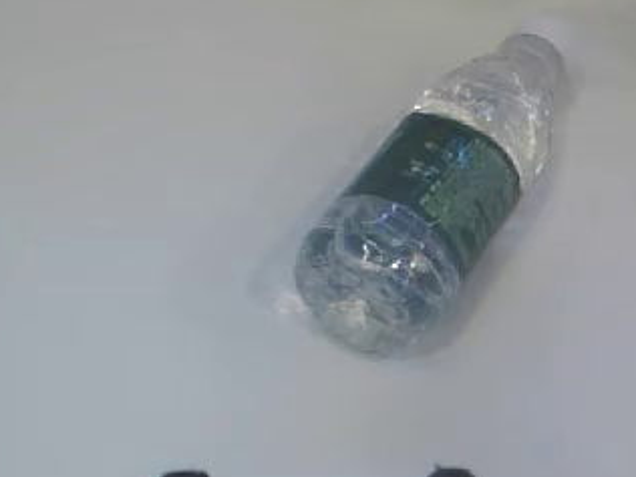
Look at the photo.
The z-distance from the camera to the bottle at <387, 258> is 35.6 centimetres.
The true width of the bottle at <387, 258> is 5.4 centimetres.
